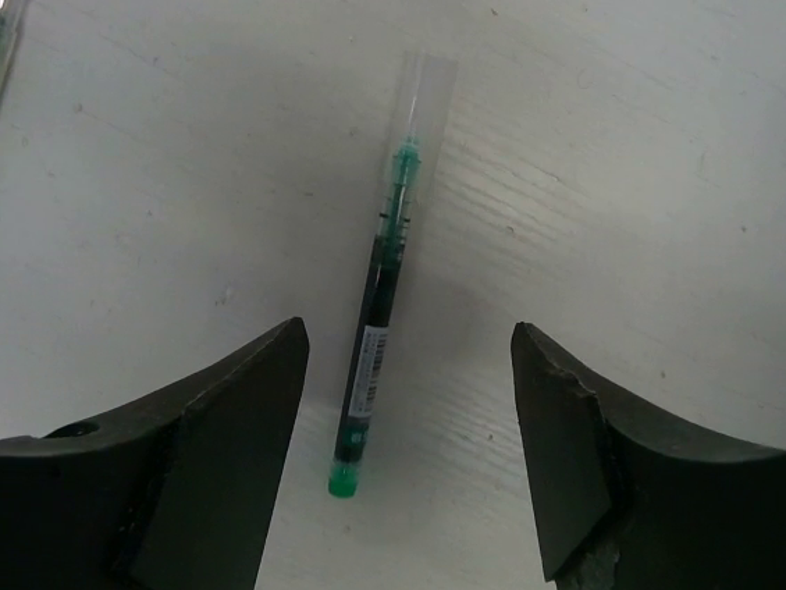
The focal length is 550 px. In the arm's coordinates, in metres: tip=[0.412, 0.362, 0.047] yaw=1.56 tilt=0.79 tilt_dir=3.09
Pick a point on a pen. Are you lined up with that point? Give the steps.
Pen: at (387, 281)
Going straight down, the gripper lands at: (408, 319)
Error right in the image ≈ -0.007 m
Error up in the image ≈ 0.013 m
Image right, in the arm's axes = (cos(yaw), sin(yaw)) = (cos(1.56), sin(1.56)) = (0.011, 1.000)
Image up, in the arm's axes = (-sin(yaw), cos(yaw)) = (-1.000, 0.011)
Move = error right × image right + error up × image up = -0.007 × (0.011, 1.000) + 0.013 × (-1.000, 0.011) = (-0.013, -0.007) m
Goal = tip + move = (0.412, 0.362) + (-0.013, -0.007) = (0.399, 0.355) m
Distance to move = √((-0.013)² + (-0.007)²) = 0.015 m
Lined up (within 0.02 m)? 0.015 < 0.02, so yes
